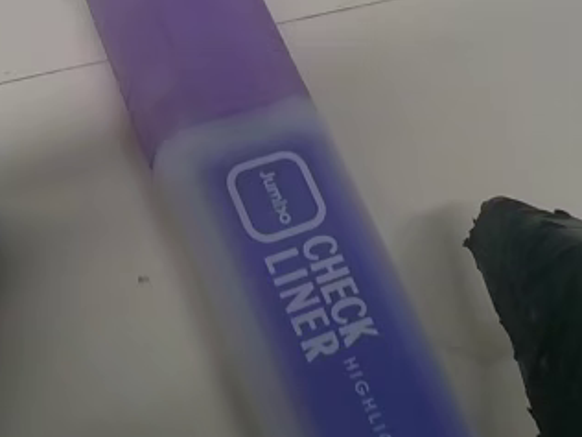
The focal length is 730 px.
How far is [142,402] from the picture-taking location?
0.101 metres

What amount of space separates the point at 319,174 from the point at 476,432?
0.044m

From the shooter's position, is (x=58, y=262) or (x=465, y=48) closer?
(x=58, y=262)

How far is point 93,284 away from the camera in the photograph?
105 mm

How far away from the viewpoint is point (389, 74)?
0.132 meters

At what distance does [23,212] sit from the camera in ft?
0.349

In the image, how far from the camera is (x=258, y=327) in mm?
94

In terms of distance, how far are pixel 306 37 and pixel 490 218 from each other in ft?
0.155

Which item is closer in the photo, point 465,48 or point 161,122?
point 161,122

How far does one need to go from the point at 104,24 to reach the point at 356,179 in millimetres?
47

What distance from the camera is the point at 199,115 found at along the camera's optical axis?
0.334 ft

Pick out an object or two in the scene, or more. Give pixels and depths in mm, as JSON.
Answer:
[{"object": "purple highlighter", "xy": [299, 334], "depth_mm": 94}]

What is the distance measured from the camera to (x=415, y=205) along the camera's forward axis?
0.407ft

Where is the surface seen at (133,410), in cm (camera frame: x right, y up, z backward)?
(-2.2, -2.6, -10.0)

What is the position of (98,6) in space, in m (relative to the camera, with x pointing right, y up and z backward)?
(-0.030, 0.033, -0.110)

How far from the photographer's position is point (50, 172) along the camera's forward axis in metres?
0.110

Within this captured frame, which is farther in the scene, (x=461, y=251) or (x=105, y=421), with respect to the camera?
(x=461, y=251)

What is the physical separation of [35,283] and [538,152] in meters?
0.087
